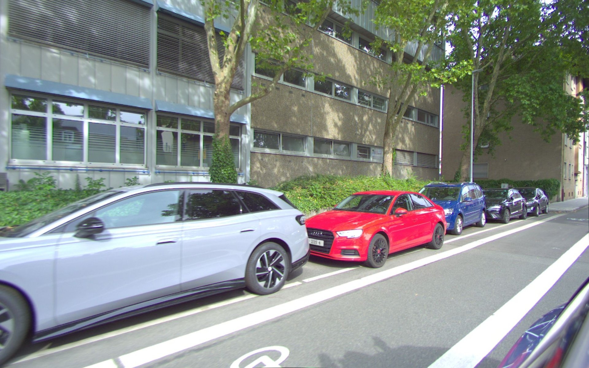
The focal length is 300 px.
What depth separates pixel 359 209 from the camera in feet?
21.5

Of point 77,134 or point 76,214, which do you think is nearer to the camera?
point 76,214

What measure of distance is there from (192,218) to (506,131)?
113ft

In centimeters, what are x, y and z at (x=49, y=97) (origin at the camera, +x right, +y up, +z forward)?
(-786, 259, 993)

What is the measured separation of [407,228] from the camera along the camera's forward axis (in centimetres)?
640

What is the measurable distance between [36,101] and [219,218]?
10.8 m

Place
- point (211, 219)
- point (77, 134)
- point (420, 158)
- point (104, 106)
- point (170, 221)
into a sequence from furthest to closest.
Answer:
1. point (420, 158)
2. point (77, 134)
3. point (104, 106)
4. point (211, 219)
5. point (170, 221)

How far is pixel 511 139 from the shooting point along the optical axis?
29.3 metres

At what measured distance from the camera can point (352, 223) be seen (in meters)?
5.68

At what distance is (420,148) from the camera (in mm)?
26924

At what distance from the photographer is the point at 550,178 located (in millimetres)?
23210

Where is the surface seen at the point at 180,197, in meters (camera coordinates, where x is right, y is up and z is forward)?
(-1.36, -0.20, 3.75)

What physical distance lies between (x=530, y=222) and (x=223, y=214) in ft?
44.6

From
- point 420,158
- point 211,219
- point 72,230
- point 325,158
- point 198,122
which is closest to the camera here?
point 72,230

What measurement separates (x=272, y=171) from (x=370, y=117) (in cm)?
964

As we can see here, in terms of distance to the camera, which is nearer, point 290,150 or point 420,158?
point 290,150

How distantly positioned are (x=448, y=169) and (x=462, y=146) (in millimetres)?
5912

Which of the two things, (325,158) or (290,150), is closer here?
(290,150)

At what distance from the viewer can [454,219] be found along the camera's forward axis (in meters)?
8.22

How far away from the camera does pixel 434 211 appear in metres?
7.35

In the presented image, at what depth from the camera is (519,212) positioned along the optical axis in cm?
1313

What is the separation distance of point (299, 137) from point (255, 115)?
3.91 m

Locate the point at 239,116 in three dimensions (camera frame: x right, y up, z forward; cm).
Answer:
(-238, 285, 1407)
